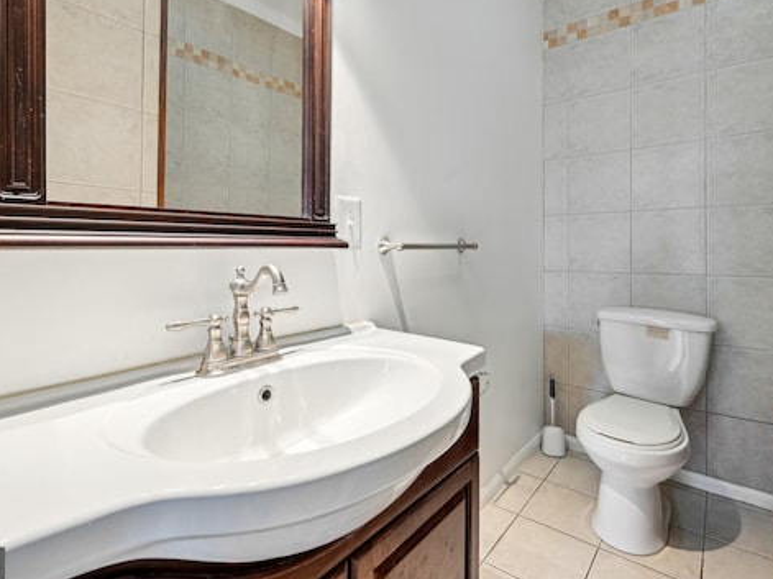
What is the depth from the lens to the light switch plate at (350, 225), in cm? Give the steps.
Edge pixels: (350, 195), (351, 249)
True size across the line of sight ≈ 14.7 cm
Size in pixels = √((351 − 350)² + (249 − 195)²) = 54 px
Focal length ≈ 440 px
Depth = focal length × true size ÷ size in pixels = 440 × 14.7 ÷ 54 = 119.8 cm
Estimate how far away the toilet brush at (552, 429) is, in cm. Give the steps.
Edge pixels: (554, 374), (553, 457)
True size across the line of sight ≈ 39.3 cm
Size in pixels = √((554 − 553)² + (457 − 374)²) = 83 px
Depth = focal length × true size ÷ size in pixels = 440 × 39.3 ÷ 83 = 208.3 cm
